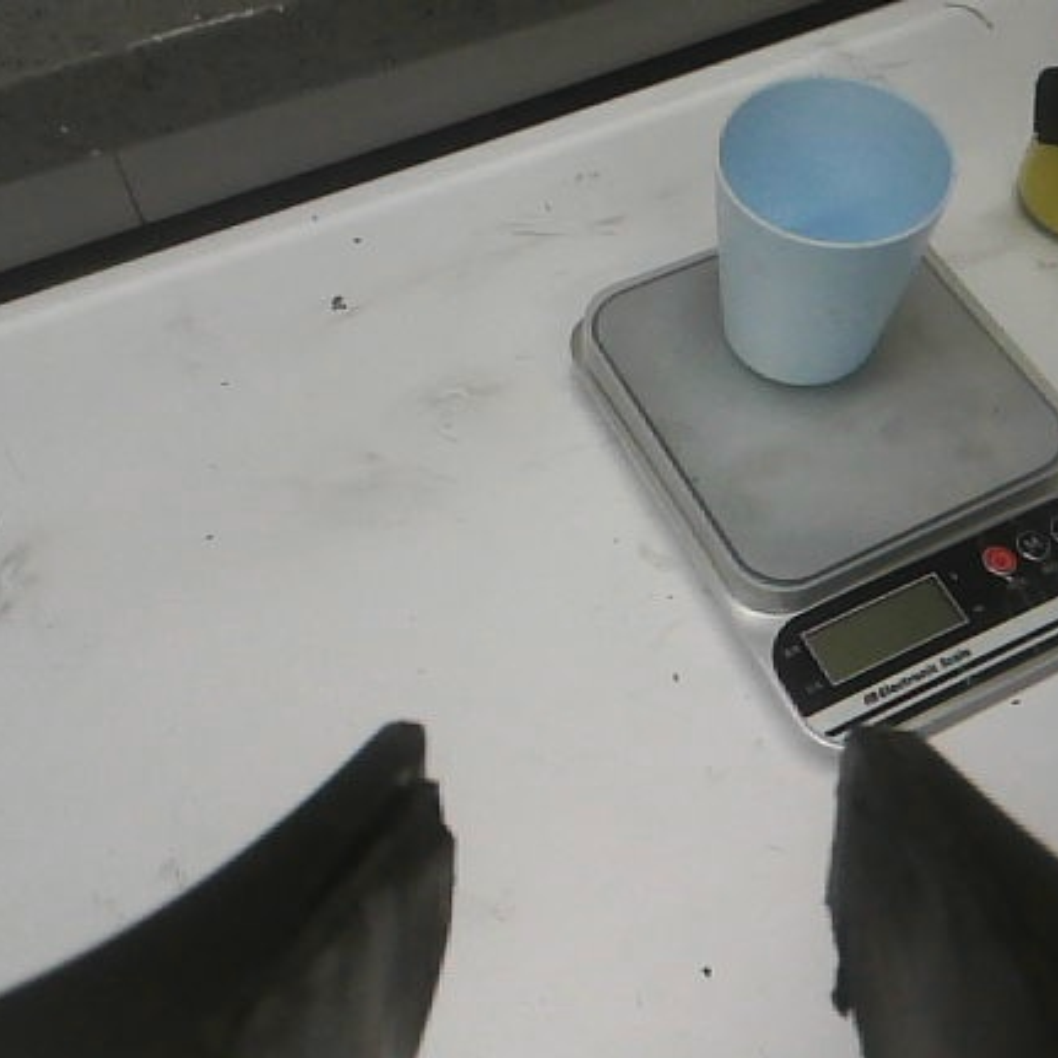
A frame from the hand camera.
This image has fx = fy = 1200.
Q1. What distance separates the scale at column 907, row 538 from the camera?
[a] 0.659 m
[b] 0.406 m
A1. b

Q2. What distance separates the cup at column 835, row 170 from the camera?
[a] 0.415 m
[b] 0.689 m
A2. a

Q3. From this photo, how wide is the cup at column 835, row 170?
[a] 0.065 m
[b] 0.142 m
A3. a

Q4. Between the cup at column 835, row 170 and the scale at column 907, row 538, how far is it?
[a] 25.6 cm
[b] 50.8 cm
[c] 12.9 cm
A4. c

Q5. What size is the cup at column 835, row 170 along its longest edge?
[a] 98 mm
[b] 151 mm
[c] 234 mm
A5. a

